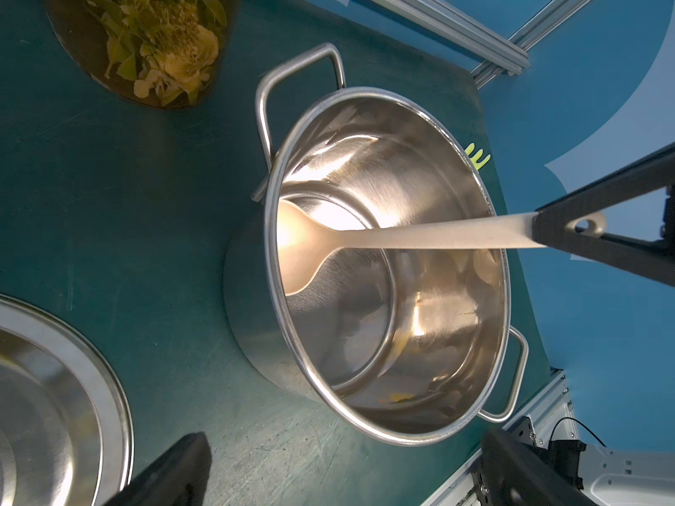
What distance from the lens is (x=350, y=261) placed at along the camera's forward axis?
387 millimetres

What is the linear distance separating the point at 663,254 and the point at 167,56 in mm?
349

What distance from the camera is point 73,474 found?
20.9 centimetres

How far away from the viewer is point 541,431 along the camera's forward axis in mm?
566

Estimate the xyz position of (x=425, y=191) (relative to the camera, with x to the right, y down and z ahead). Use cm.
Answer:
(10.2, -6.6, 32.8)

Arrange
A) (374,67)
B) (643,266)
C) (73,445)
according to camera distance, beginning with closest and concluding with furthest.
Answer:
(643,266) → (73,445) → (374,67)

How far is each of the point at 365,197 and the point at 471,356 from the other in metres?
0.220

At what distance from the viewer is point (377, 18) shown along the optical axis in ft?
1.623

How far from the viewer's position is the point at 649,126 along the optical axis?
19.84 inches

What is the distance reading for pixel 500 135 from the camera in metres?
0.692

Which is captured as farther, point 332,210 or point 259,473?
point 332,210

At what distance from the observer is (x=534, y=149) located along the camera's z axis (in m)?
0.641

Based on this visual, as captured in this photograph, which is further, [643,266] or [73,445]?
[73,445]

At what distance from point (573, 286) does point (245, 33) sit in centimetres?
75.6

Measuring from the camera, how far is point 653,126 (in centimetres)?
49.9

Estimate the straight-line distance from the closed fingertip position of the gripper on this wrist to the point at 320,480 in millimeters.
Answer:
289

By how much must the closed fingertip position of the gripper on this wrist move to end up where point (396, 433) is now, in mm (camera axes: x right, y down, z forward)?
(33, 49, 77)

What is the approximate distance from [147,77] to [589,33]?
0.758 meters

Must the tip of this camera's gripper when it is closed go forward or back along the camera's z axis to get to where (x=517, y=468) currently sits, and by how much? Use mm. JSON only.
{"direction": "back", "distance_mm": 22}

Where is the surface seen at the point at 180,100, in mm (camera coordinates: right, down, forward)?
(-156, -142, 297)

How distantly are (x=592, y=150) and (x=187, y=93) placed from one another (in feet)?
2.349

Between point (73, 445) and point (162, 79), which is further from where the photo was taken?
point (162, 79)

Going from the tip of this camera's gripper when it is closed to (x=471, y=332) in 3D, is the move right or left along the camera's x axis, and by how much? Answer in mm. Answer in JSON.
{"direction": "right", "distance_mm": 147}

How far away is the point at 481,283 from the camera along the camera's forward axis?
0.314 m

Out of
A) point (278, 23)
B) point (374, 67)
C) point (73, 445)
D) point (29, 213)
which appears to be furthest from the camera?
point (374, 67)

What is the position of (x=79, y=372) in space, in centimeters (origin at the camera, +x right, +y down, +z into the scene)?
(-19.9, 8.7, 22.2)

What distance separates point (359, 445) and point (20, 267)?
0.368 metres
